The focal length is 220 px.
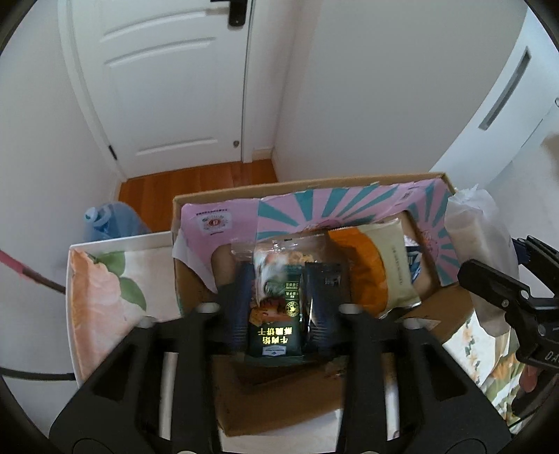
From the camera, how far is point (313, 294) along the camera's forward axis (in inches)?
3.36

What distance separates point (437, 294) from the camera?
0.703ft

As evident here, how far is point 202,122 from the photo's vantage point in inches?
37.52

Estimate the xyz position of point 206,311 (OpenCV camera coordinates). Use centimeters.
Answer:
(-2.8, 3.8, 7.3)

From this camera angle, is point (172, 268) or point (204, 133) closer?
point (172, 268)

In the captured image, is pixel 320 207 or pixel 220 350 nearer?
pixel 220 350

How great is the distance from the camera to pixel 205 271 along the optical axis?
17.1cm

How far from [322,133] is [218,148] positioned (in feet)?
2.28

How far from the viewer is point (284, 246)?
0.23 meters

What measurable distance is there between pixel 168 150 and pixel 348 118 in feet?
3.13

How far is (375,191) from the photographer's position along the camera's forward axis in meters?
0.20

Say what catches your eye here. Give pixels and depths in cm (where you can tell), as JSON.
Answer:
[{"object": "dark green pack", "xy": [276, 335], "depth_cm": 15.9}, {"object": "blue water bottle", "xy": [112, 220]}, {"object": "cream pack", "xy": [395, 265], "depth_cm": 19.9}, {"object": "orange pack", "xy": [367, 276], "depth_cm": 20.1}, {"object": "floral tablecloth", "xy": [101, 286], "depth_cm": 18.3}, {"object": "cardboard box", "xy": [280, 395], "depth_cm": 12.9}]

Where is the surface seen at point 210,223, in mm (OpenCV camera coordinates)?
(-59, 8, 176)

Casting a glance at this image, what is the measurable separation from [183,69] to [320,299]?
95.6 cm

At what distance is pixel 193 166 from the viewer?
3.954 feet

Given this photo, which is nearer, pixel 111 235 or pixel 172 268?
pixel 172 268

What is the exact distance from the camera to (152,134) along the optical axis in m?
0.90

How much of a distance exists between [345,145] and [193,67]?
69.1cm
